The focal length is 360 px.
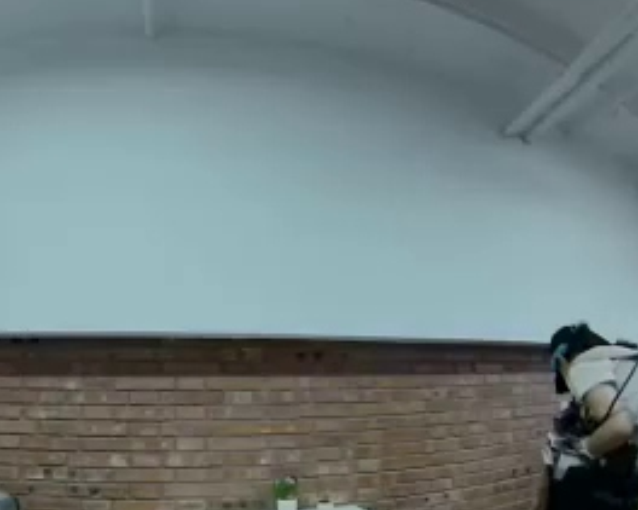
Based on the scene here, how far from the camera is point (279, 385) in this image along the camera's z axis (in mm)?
1372

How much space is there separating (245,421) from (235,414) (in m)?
0.048

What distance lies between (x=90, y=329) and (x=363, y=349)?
111.9 centimetres

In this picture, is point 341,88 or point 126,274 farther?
point 341,88

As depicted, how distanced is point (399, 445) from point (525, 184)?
177.4 centimetres

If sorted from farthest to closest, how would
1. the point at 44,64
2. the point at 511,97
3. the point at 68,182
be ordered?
the point at 511,97 → the point at 44,64 → the point at 68,182

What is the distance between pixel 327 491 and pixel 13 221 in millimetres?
1692

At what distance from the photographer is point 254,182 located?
1.593m

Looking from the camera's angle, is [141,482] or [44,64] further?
[44,64]

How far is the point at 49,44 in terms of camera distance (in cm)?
163.2

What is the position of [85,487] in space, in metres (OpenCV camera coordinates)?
(-0.829, 0.813, 0.944)

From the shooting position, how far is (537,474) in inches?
63.87

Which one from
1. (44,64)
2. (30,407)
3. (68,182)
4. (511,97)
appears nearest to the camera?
(30,407)

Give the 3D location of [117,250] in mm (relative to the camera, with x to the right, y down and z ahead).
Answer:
(-753, -49, 1259)

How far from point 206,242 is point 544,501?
81.80 inches

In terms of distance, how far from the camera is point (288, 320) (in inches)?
53.68

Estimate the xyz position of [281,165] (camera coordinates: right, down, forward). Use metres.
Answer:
(-0.160, -0.405, 1.681)

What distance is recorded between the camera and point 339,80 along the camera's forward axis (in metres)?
2.100

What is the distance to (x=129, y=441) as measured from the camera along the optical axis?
108.1cm

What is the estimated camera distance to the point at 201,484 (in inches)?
43.24

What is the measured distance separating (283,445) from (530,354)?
147.1 cm

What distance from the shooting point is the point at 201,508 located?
3.466 ft

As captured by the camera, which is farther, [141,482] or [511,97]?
[511,97]
